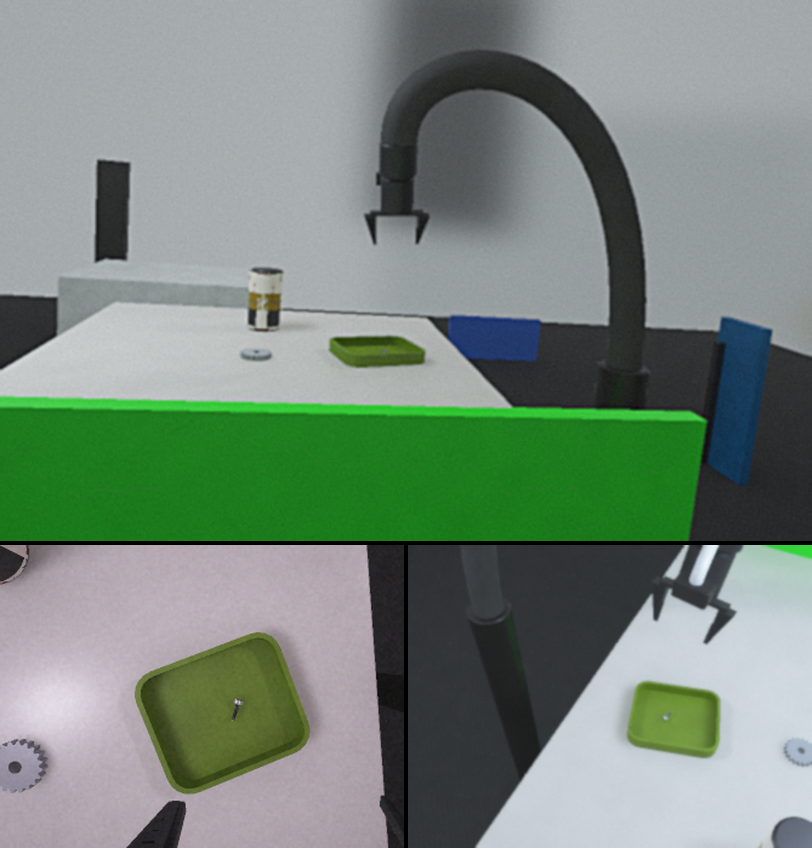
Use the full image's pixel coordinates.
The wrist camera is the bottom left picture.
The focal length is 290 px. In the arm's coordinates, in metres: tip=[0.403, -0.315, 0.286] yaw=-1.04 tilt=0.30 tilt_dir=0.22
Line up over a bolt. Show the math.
Bolt: at (236, 707)
Spot straight below the gripper: (242, 705)
Gap right in the image ~ -0.006 m
Gap up in the image ~ 0.000 m
Image right, in the arm's axes = (cos(yaw), sin(yaw)) = (cos(-1.04), sin(-1.04)) = (0.506, -0.862)
Image up, in the arm's axes = (-sin(yaw), cos(yaw)) = (0.862, 0.506)
Move = gap right * image right + gap up * image up = -0.006 * (0.506, -0.862) + 0.000 * (0.862, 0.506) = (-0.003, 0.005) m
Target = tip + move = (0.403, -0.315) + (-0.003, 0.005) = (0.400, -0.310) m
Distance to move = sqrt((-0.003)**2 + 0.005**2) = 0.006 m
Lined up before moving (within 0.02 m)? 0.006 < 0.02, so yes
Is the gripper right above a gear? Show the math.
Gear: at (9, 769)
Spot straight below the gripper: (242, 705)
Gap right in the image ~ -0.232 m
Gap up in the image ~ -0.051 m
Image right, in the arm's axes = (cos(yaw), sin(yaw)) = (cos(-1.04), sin(-1.04)) = (0.506, -0.862)
Image up, in the arm's axes = (-sin(yaw), cos(yaw)) = (0.862, 0.506)
Move = gap right * image right + gap up * image up = -0.232 * (0.506, -0.862) + (-0.051) * (0.862, 0.506) = (-0.161, 0.174) m
Target = tip + move = (0.403, -0.315) + (-0.161, 0.174) = (0.242, -0.141) m
Distance to move = sqrt((-0.161)**2 + 0.174**2) = 0.237 m
Lined up (within 0.02 m)? 0.237 >= 0.02, so no
